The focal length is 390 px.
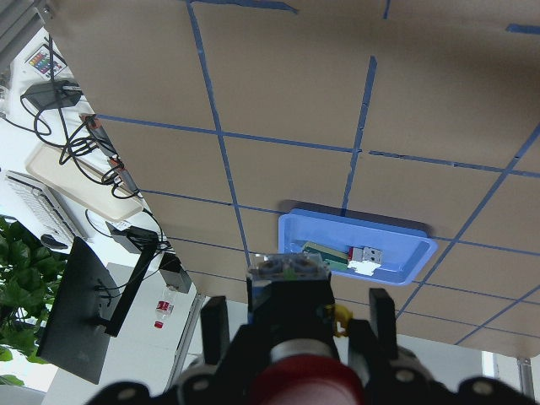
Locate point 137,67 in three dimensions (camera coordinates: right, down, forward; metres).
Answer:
(-0.206, -0.209, 0.605)

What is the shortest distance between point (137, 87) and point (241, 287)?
34.34 inches

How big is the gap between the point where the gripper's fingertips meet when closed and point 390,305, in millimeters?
41

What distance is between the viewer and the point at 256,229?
0.975 m

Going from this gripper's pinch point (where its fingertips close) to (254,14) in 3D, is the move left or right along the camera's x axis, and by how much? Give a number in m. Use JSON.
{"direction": "left", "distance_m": 0.033}

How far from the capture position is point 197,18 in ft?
1.679

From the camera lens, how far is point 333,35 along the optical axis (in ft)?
1.613

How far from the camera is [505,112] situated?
53.2cm

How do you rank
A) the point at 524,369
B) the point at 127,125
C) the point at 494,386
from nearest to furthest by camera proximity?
the point at 494,386
the point at 127,125
the point at 524,369

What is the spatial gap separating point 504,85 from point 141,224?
1.099 metres

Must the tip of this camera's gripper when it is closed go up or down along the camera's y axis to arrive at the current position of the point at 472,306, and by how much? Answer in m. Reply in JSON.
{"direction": "down", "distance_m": 0.231}

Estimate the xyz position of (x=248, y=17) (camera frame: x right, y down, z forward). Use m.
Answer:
(-0.029, -0.234, 0.495)

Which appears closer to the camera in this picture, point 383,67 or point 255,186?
point 383,67

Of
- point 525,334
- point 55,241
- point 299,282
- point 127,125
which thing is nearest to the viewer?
point 299,282

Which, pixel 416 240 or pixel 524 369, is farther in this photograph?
pixel 524 369

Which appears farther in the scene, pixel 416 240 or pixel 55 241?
pixel 55 241

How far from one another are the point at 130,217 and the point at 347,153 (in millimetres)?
830

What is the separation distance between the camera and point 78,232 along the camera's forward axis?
148.3 cm

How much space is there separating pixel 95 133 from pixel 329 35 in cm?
58.5

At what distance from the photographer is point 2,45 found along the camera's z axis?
483mm

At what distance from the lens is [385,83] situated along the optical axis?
1.757 feet

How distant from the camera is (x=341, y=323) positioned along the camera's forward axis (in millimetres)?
157

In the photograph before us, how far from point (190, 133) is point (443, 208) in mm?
493

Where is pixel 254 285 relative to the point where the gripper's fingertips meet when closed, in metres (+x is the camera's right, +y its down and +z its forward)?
(-0.019, -0.022, 0.010)

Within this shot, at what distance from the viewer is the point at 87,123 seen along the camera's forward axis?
83.2 cm

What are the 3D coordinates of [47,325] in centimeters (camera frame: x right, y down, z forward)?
(-56.8, 31.1, 99.1)

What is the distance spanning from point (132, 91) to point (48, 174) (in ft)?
1.996
